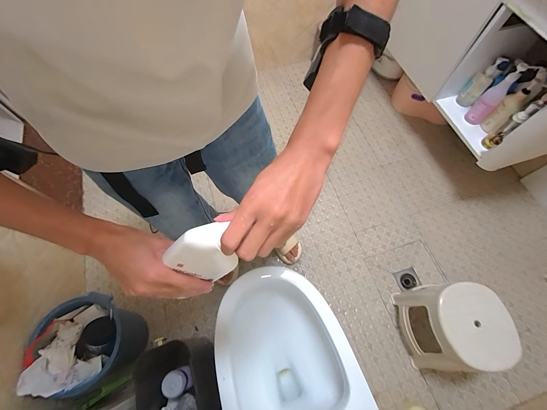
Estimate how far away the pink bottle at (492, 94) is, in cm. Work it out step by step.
Opposite edges: (519, 70), (467, 122)
True span ≈ 29.8 cm
Apparent span = √((519 − 467)² + (122 − 70)²) = 74 px
Focal length ≈ 260 px
Distance = focal length × true span ÷ apparent span = 260 × 29.8 ÷ 74 = 104.7 cm
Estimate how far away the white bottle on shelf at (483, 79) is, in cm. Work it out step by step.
Opposite edges: (458, 105), (506, 57)
True span ≈ 29.1 cm
Apparent span = √((506 − 458)² + (105 − 57)²) = 68 px
Distance = focal length × true span ÷ apparent span = 260 × 29.1 ÷ 68 = 111.3 cm
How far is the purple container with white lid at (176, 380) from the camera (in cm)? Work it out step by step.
Opposite edges: (176, 368), (176, 398)
True span ≈ 8.8 cm
Apparent span = 398 − 368 = 30 px
Distance = focal length × true span ÷ apparent span = 260 × 8.8 ÷ 30 = 76.3 cm
